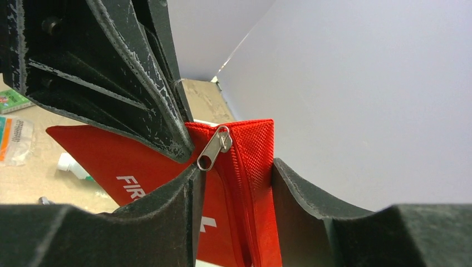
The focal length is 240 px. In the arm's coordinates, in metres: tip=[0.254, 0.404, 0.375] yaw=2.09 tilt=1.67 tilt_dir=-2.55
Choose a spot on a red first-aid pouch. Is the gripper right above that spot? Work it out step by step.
Red first-aid pouch: at (127, 167)
Spot straight below the gripper: (237, 162)
Error right in the picture ≈ -0.054 m
Error up in the picture ≈ 0.003 m
Picture right, in the arm's axes = (cos(yaw), sin(yaw)) = (cos(2.09), sin(2.09)) = (-0.496, 0.868)
Picture up, in the arm's axes = (-sin(yaw), cos(yaw)) = (-0.868, -0.496)
Move = error right × picture right + error up × picture up = -0.054 × (-0.496, 0.868) + 0.003 × (-0.868, -0.496) = (0.024, -0.048) m
Goal = tip + move = (0.254, 0.404) + (0.024, -0.048) = (0.278, 0.356) m
Length of the move = √(0.024² + (-0.048)²) = 0.054 m
Lined up (within 0.02 m)? 0.054 ≥ 0.02, so no
